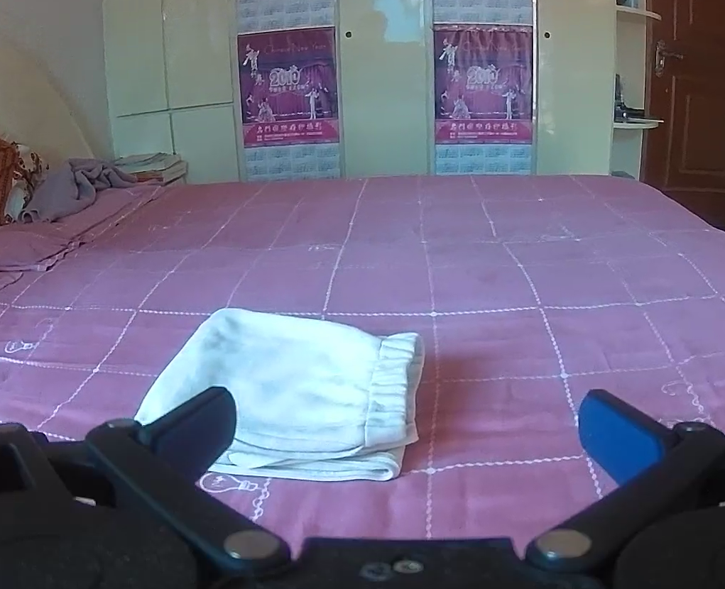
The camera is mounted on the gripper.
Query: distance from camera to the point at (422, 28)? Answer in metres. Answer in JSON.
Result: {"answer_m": 1.82}
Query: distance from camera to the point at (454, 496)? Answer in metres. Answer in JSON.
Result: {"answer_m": 0.44}
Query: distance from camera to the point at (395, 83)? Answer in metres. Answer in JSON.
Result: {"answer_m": 1.92}
